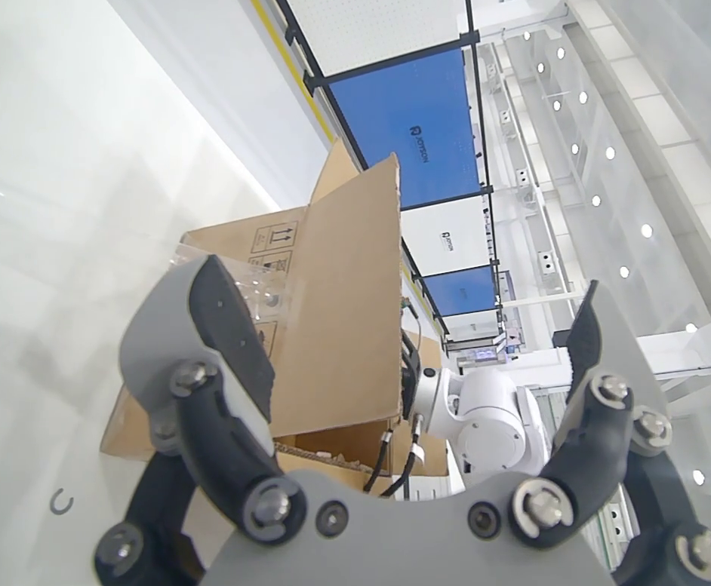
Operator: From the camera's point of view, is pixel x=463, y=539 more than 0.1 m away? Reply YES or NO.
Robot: NO.
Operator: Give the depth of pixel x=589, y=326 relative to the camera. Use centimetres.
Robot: 9.6 cm.
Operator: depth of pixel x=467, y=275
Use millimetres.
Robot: 4390 mm.
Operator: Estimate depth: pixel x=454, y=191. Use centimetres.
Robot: 318.1 cm.
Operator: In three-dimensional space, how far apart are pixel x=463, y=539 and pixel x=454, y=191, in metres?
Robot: 3.390 m.
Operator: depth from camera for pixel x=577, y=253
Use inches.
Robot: 243.6 in.
